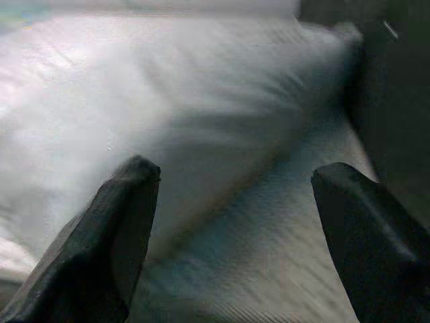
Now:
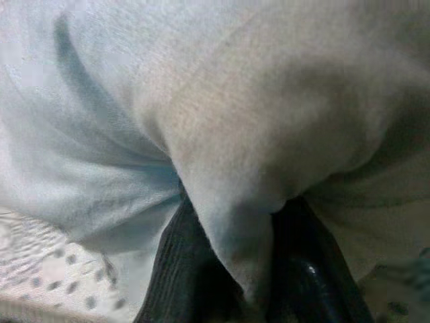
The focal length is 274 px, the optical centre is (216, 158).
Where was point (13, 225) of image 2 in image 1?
out of view
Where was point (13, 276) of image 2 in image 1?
out of view
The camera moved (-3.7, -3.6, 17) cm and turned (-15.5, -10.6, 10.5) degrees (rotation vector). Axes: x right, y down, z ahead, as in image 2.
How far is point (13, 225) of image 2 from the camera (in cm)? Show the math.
In image 1: out of view, so can't triangulate
Estimated depth ≈ 24.8 cm
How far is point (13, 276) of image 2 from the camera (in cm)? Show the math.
In image 1: out of view, so can't triangulate
Estimated depth ≈ 21.8 cm
